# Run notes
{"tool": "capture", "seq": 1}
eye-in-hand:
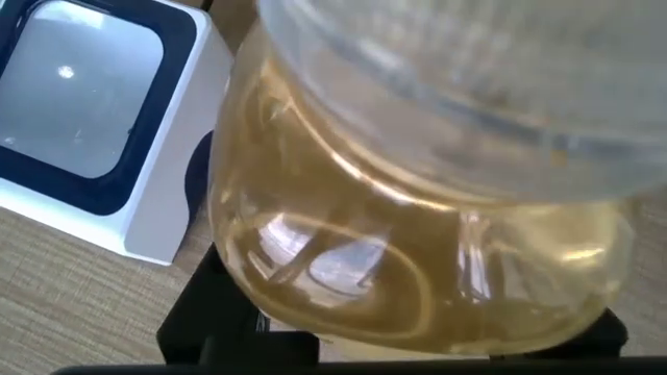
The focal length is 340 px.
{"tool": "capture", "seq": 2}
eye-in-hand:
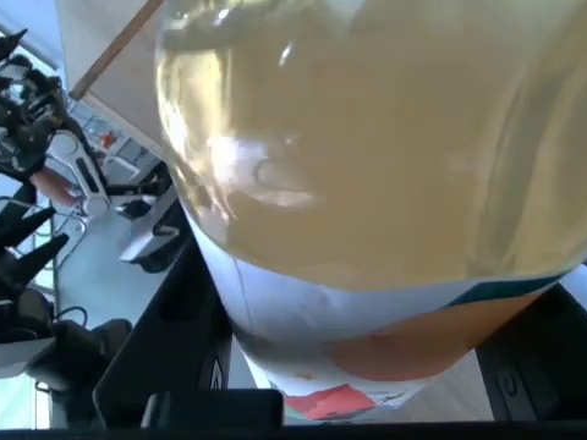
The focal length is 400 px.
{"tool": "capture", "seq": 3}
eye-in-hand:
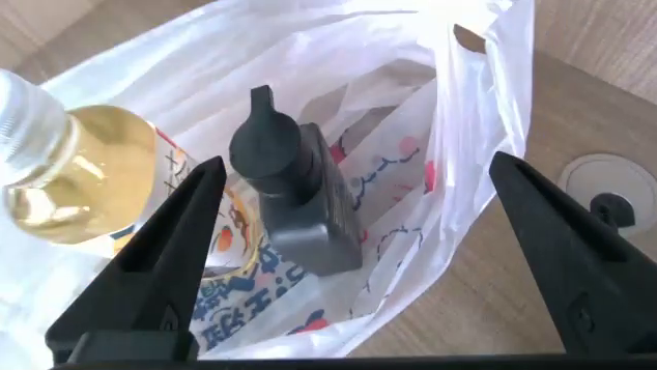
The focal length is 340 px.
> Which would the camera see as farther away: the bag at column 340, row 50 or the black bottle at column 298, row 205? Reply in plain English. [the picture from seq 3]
The more distant is the bag.
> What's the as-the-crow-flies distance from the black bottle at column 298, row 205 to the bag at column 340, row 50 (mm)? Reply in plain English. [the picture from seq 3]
Somewhere around 141 mm.
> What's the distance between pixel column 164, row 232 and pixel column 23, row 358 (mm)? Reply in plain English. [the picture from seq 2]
Best guess: 1489 mm.
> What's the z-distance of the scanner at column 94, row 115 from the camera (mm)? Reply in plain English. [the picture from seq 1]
140 mm or so.
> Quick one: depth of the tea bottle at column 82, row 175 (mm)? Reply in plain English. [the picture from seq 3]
130 mm, roughly.
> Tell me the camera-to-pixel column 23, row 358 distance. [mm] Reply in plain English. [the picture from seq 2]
Roughly 527 mm.
